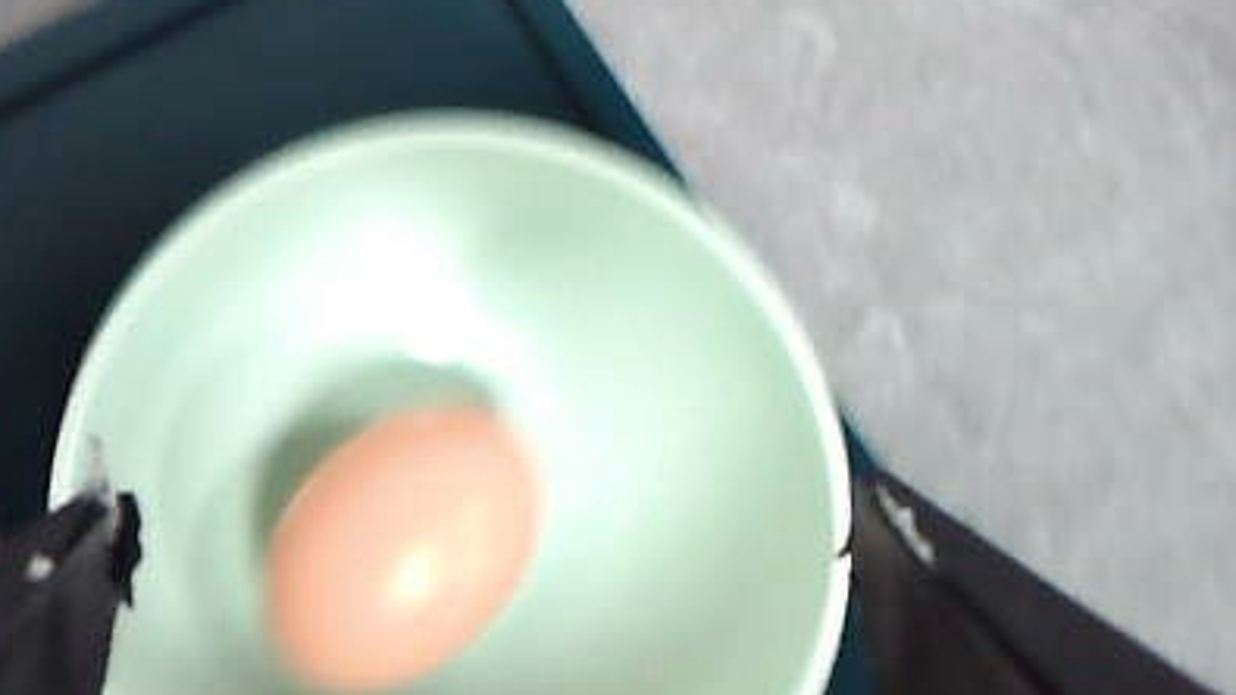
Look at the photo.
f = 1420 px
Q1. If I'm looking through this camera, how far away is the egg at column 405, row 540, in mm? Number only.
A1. 279

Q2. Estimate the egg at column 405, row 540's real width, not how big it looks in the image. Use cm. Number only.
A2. 6.0

